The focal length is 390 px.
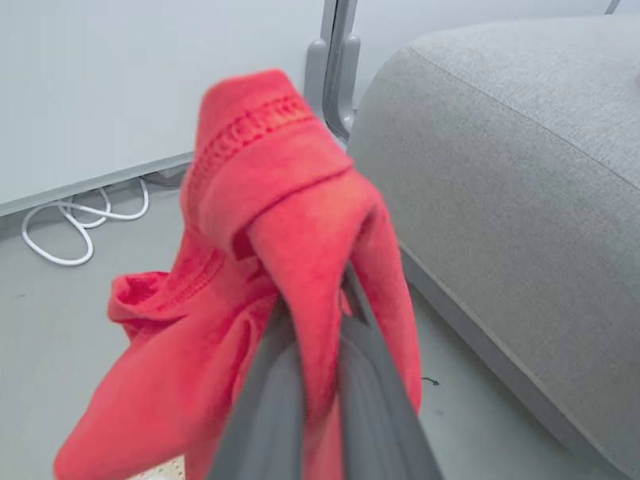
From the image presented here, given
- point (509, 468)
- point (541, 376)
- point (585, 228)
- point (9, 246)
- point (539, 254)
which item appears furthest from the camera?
point (9, 246)

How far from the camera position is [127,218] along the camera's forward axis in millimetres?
668

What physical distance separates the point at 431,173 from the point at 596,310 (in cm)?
21.1

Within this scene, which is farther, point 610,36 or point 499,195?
point 610,36

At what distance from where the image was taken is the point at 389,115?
47.7 centimetres

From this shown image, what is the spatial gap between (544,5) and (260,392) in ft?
4.328

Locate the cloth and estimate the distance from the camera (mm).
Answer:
(284, 203), 70 mm

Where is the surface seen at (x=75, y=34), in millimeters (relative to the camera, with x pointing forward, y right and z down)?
(478, -305, -256)

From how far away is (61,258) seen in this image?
600 mm

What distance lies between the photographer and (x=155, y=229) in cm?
66.3

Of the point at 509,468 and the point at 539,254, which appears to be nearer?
the point at 539,254

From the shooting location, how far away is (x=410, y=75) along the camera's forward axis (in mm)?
452

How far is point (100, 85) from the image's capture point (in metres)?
0.533

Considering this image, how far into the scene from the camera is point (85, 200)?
0.681 metres

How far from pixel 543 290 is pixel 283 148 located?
1.202ft

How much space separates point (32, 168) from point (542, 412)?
0.732 m

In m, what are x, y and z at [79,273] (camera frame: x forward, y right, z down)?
(0.587, -0.361, 0.051)

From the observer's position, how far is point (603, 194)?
0.309 m
